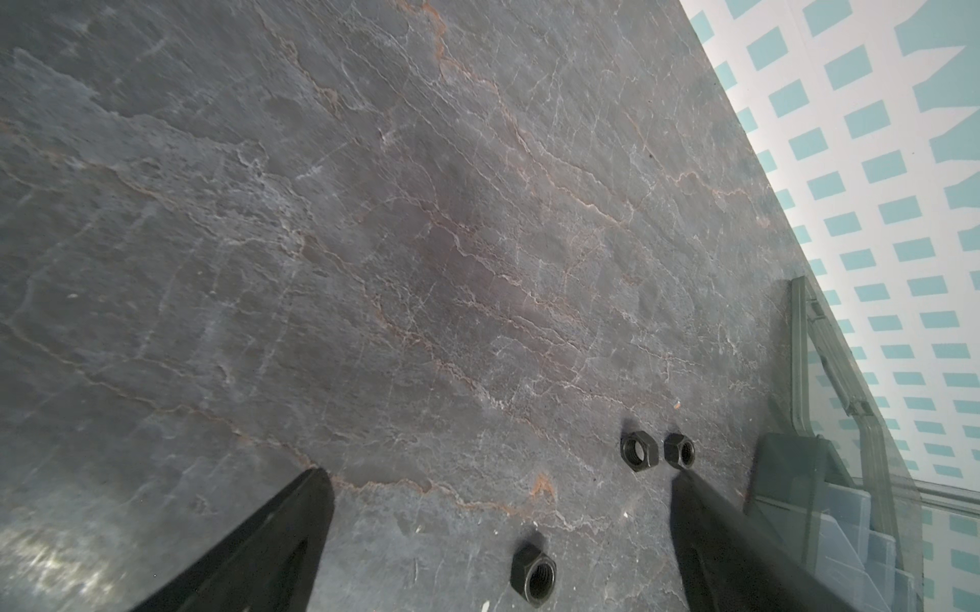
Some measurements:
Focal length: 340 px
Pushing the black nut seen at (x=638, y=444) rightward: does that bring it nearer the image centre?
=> No.
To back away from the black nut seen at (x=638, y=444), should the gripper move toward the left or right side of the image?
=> Left.
